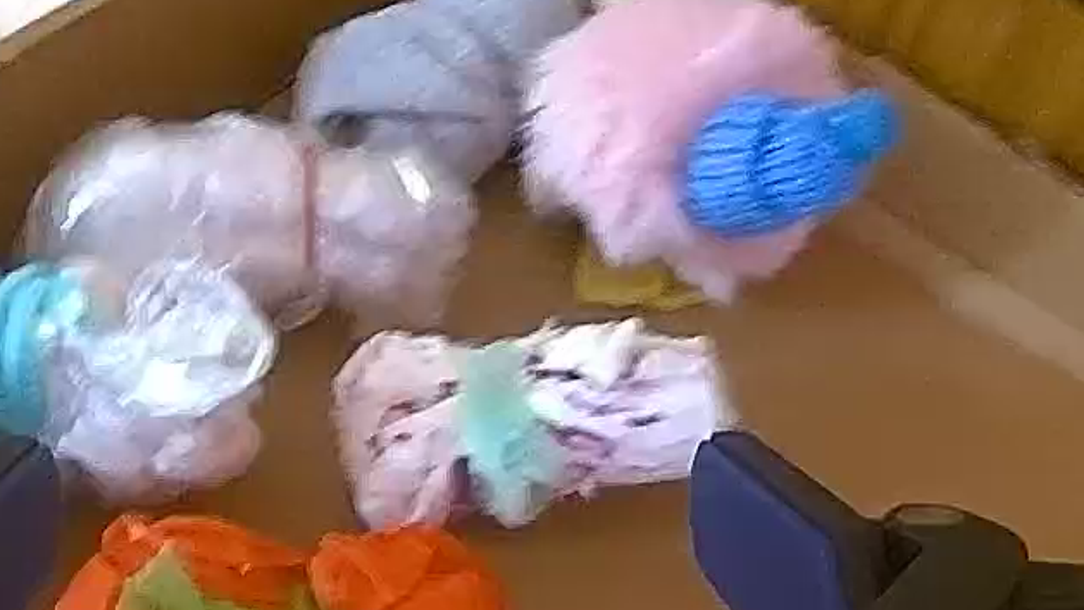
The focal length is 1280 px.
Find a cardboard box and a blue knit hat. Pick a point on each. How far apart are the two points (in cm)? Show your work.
Cardboard box: pixel (878, 381), depth ~ 23.0 cm
Blue knit hat: pixel (772, 162), depth ~ 22.4 cm
Gap across the image ~ 4.9 cm
Depth gap = 23.0 - 22.4 = 0.6 cm
Straight-line distance = sqrt(gap across the image**2 + depth gap**2) = sqrt(4.9**2 + 0.6**2) = 4.9 cm
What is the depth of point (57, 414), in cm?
18.3
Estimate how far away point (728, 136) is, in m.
0.229
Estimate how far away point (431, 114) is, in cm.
23.8
